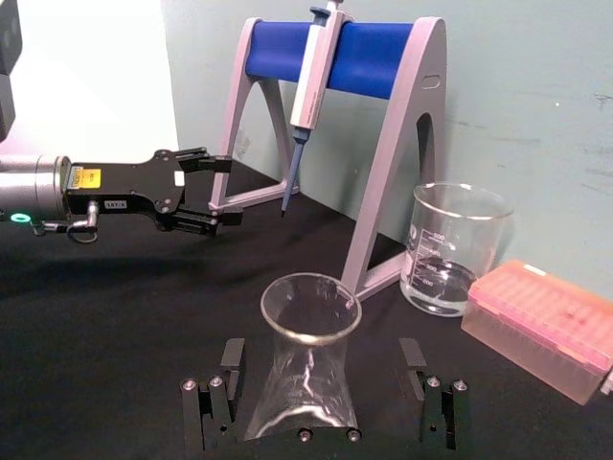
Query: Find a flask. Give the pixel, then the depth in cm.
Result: (306, 368), 16.6 centimetres
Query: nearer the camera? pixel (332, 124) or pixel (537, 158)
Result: pixel (537, 158)
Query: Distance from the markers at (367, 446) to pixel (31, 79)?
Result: markers not visible
